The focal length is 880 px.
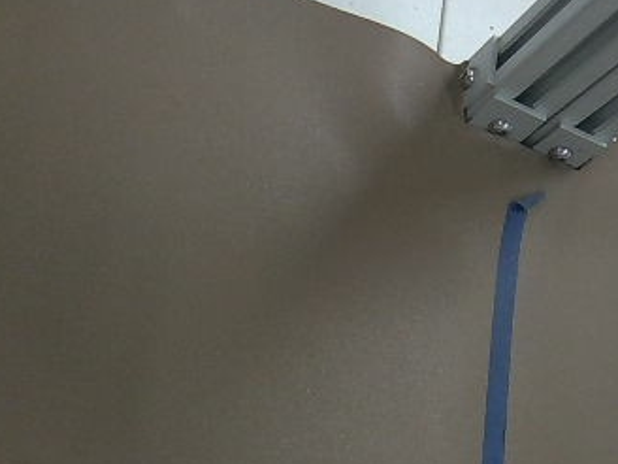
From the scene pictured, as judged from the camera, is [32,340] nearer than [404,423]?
Yes

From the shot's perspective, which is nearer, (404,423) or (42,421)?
(42,421)

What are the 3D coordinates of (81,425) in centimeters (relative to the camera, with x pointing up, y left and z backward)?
(-6.0, 7.1, -27.4)

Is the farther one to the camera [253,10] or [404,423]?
[253,10]

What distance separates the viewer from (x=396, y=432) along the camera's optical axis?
0.315 metres

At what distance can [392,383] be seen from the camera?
1.057 feet

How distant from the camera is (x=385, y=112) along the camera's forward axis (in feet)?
1.223

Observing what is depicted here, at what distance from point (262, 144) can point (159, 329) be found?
0.286ft

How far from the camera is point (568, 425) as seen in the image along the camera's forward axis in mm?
347

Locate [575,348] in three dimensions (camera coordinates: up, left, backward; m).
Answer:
(-0.049, -0.114, -0.365)

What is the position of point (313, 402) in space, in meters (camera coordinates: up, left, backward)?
(-0.060, -0.002, -0.307)

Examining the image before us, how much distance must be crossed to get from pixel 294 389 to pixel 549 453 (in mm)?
110

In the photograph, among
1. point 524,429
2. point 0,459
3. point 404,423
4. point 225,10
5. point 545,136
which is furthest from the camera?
point 545,136

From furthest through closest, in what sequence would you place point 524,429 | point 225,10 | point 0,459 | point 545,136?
1. point 545,136
2. point 225,10
3. point 524,429
4. point 0,459

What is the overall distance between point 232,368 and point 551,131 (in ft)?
0.585

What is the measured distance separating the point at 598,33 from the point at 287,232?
0.138 metres

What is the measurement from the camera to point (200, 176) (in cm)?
32.6

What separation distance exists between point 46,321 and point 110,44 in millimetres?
109

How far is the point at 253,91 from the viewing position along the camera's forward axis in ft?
1.150

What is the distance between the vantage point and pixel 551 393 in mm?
350

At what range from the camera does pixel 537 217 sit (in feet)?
1.263

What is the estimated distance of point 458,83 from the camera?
39.3cm
